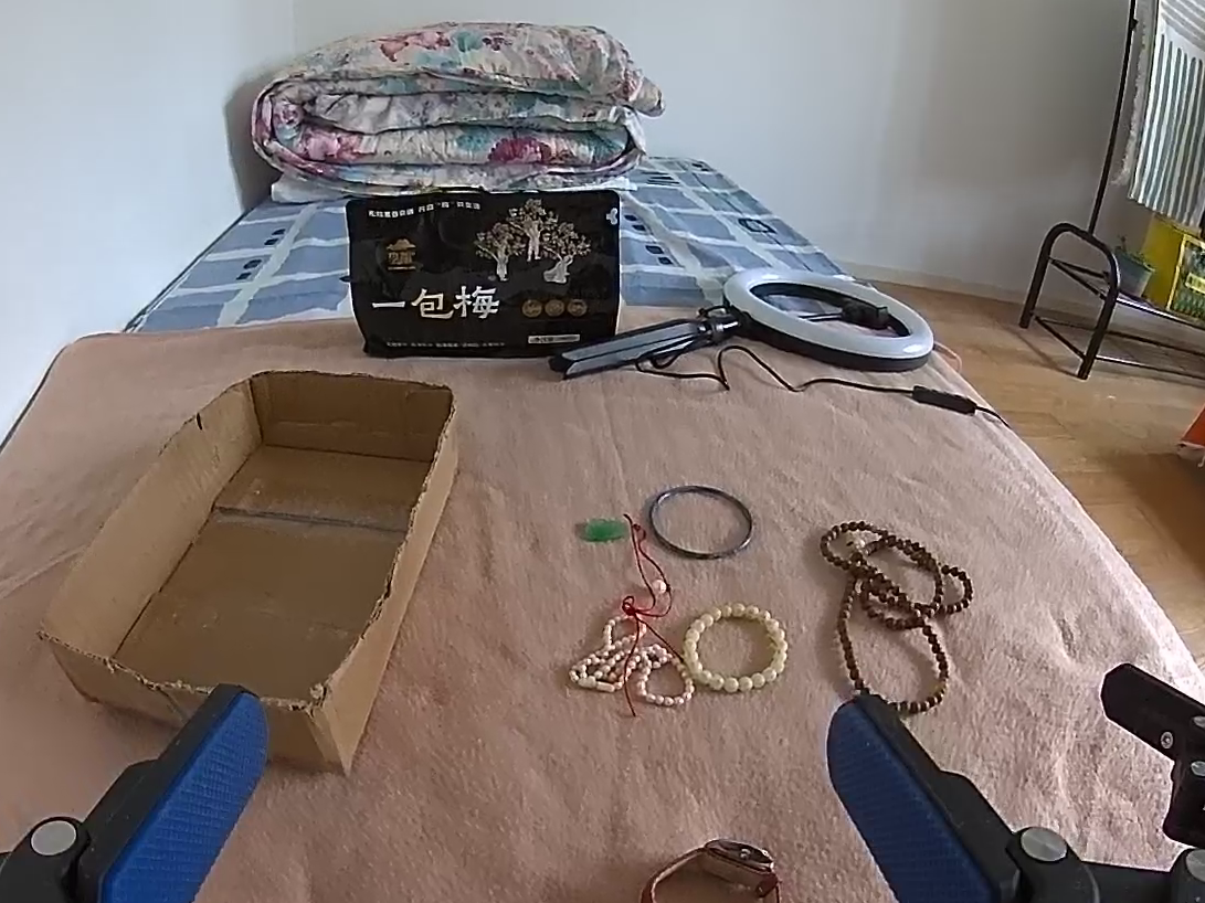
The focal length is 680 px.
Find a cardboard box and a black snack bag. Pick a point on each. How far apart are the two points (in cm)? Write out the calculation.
Cardboard box: pixel (264, 555), depth ≈ 39.7 cm
Black snack bag: pixel (461, 272), depth ≈ 56.5 cm
Offset in the image plane ≈ 25.3 cm
Depth offset = 56.5 - 39.7 = 16.8 cm
Straight-line distance = sqrt(offset in the image plane^2 + depth offset^2) = sqrt(25.3^2 + 16.8^2) = 30.4 cm
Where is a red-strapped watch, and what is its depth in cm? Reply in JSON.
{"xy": [743, 864], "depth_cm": 24.8}
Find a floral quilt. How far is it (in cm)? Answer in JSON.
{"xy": [436, 107], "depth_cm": 106.3}
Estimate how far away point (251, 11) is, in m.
0.989
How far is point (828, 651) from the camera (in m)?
0.355
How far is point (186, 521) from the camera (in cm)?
40.0
